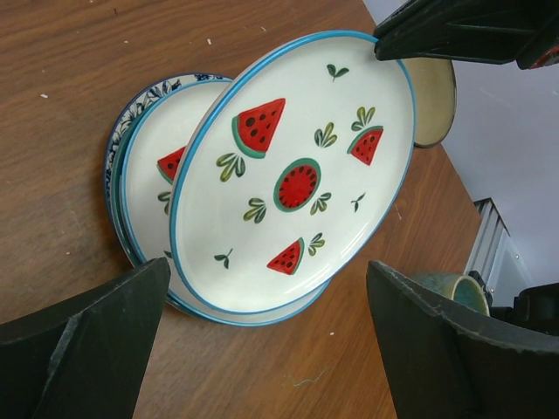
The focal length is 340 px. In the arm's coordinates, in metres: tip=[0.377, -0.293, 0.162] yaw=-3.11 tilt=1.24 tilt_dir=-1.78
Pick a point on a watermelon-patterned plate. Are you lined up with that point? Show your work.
Watermelon-patterned plate: pixel (295, 161)
Where the gripper would land if lowered vertically: (195, 285)
Gap right in the image: about 0.044 m
Gap up in the image: about 0.079 m
Image right, in the arm's axes = (cos(yaw), sin(yaw)) = (cos(-3.11), sin(-3.11)) = (-1.000, -0.032)
Image up, in the arm's axes = (-sin(yaw), cos(yaw)) = (0.032, -1.000)
Move = gap right * image right + gap up * image up = 0.044 * (-1.000, -0.032) + 0.079 * (0.032, -1.000) = (-0.041, -0.080) m
Goal = tip + move = (0.377, -0.293) + (-0.041, -0.080) = (0.336, -0.373) m
Distance to move = sqrt((-0.041)^2 + (-0.080)^2) = 0.090 m
Lined up (within 0.02 m)? 0.090 >= 0.02, so no
